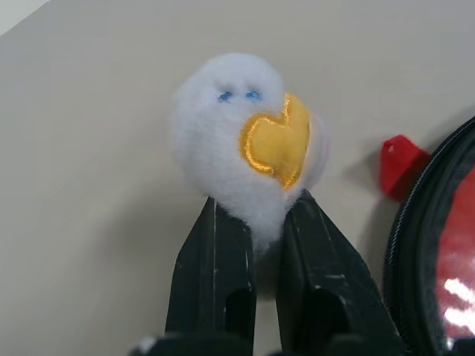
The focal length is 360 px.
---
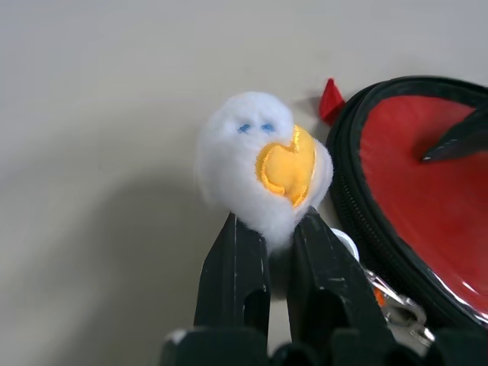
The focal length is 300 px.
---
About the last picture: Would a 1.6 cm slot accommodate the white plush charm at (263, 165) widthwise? No
